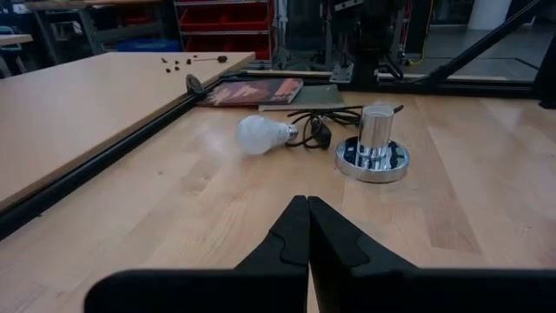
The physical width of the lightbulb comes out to 1.9 inches.
